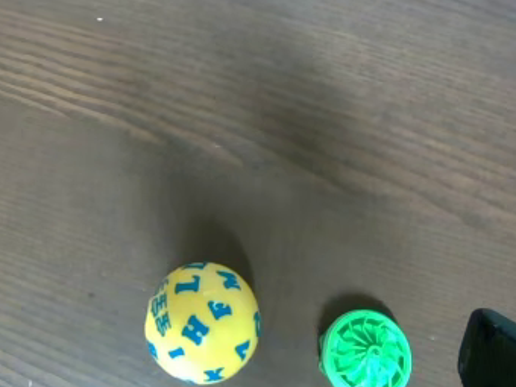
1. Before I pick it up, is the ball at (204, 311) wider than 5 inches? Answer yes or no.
no
